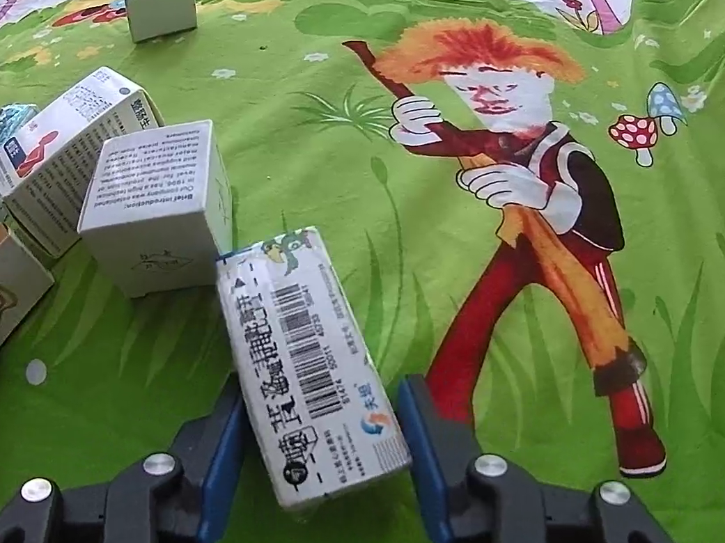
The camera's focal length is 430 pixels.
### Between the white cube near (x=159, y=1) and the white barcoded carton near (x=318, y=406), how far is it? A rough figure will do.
25 cm

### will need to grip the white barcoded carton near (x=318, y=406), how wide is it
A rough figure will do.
3 cm

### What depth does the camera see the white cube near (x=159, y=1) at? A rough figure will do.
21 cm

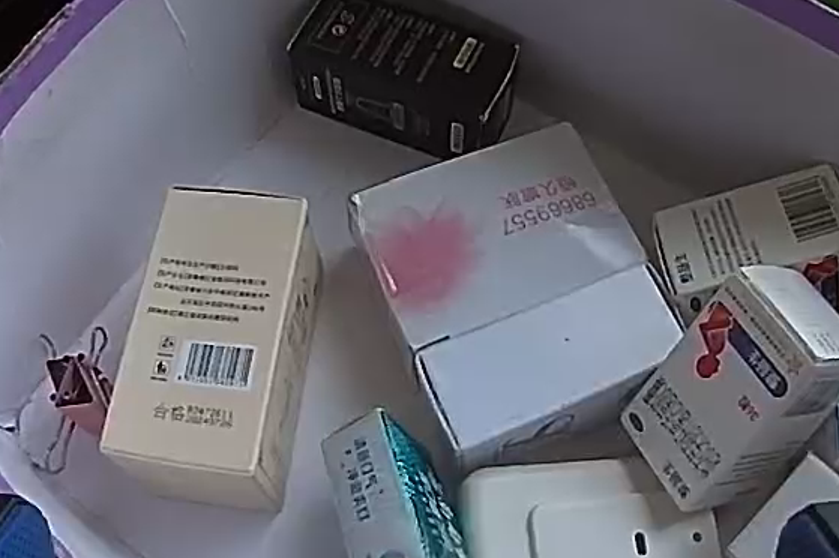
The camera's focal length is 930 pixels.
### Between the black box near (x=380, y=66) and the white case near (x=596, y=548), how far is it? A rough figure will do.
19 cm

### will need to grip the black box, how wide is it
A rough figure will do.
5 cm

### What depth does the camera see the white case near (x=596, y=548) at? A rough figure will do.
27 cm

